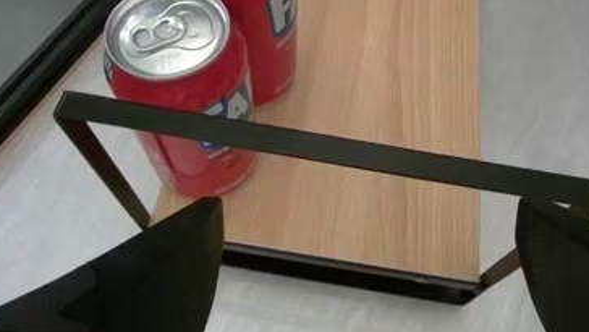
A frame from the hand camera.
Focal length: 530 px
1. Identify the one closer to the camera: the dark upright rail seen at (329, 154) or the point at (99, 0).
The dark upright rail seen at (329, 154).
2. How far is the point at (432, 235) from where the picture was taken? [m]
0.312 metres.
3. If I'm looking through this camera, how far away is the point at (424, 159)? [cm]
18.2 centimetres.
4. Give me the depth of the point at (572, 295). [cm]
8.5 centimetres.
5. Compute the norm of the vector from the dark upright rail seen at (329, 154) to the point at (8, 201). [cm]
28.2 centimetres.
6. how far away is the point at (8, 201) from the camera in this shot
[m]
0.371 metres.
